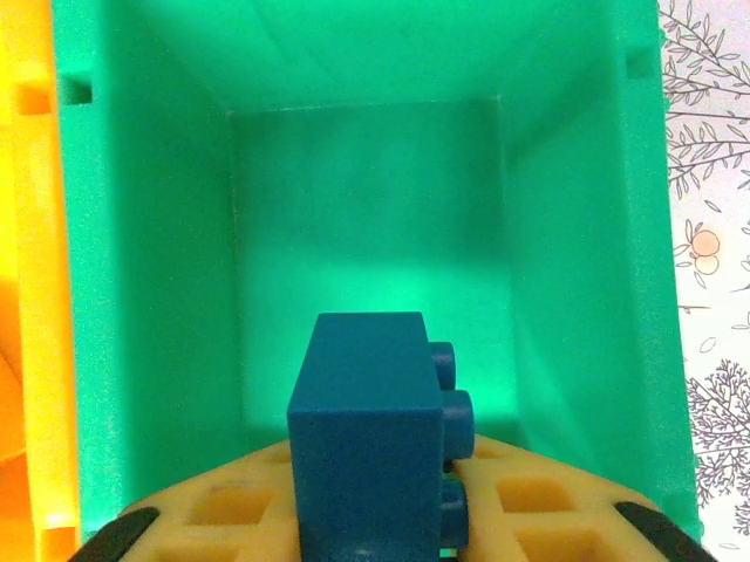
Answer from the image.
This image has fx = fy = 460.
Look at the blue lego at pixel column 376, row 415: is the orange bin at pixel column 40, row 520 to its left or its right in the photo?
Left.
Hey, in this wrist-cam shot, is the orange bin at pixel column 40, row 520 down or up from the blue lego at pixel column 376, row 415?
Down.
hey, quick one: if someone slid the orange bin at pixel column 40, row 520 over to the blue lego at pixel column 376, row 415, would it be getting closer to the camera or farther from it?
Closer.
